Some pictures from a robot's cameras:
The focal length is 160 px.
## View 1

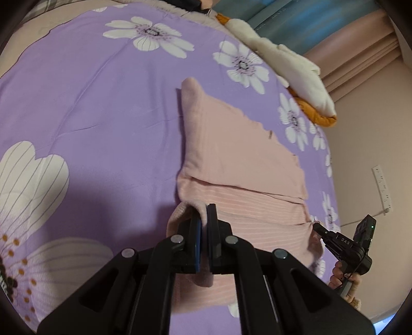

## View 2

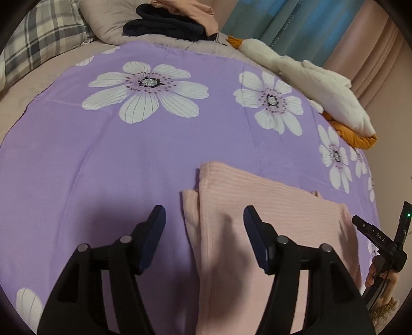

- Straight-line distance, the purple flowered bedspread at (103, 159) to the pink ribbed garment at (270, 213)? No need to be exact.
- 0.21 meters.
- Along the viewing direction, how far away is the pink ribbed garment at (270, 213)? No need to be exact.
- 0.19 meters.
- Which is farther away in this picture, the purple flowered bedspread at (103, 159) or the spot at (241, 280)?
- The purple flowered bedspread at (103, 159).
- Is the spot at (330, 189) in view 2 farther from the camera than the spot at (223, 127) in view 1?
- Yes.
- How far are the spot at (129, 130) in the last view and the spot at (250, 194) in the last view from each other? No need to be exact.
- 0.18 meters.
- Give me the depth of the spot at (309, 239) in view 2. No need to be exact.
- 0.19 meters.
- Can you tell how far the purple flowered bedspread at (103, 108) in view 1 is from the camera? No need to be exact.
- 0.14 meters.
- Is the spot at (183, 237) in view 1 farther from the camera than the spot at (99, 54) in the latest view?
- No.
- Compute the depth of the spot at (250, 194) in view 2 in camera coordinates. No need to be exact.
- 0.20 meters.
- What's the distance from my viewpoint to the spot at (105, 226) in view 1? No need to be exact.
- 0.10 meters.
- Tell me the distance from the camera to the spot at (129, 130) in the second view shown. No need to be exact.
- 0.19 meters.
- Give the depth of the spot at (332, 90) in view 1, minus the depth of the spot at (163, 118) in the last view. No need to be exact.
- 0.91 meters.
